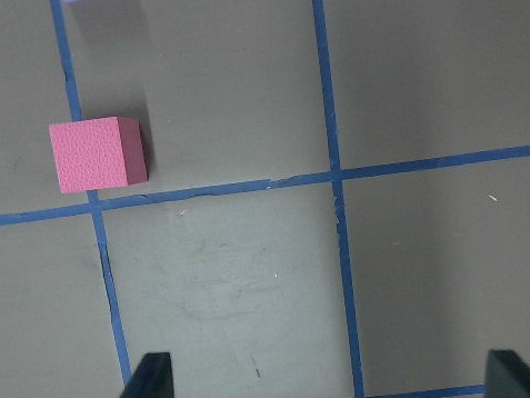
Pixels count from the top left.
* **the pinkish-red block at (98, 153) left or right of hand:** left
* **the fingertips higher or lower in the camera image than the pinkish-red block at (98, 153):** lower
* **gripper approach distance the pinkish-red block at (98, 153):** 295 mm
